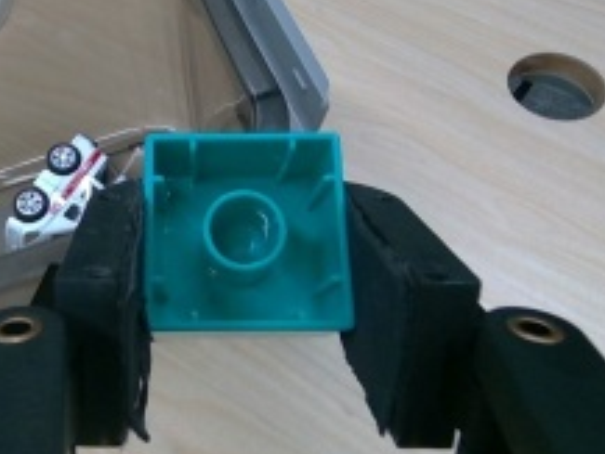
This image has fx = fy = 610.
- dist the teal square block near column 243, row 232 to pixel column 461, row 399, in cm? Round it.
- Somewhere around 4 cm.
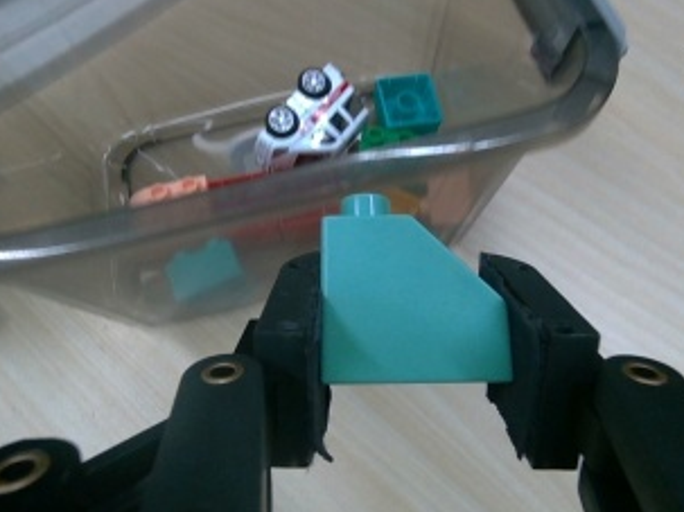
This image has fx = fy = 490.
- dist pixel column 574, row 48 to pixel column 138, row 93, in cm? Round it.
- Somewhere around 26 cm.
